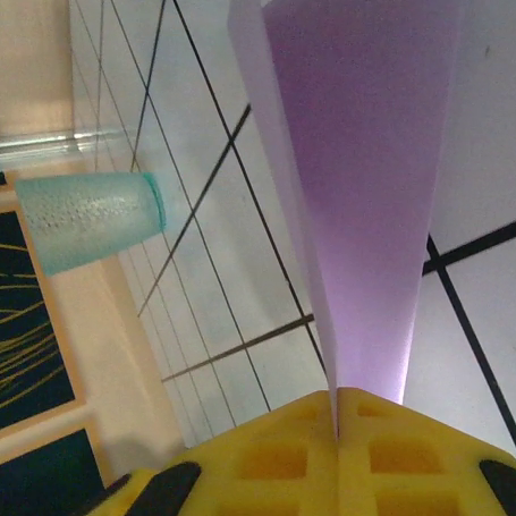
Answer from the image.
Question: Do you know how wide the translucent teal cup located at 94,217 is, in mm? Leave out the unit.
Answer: 67

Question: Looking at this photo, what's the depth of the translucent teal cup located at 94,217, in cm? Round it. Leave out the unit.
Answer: 34

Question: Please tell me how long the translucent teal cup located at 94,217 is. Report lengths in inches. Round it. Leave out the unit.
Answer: 4

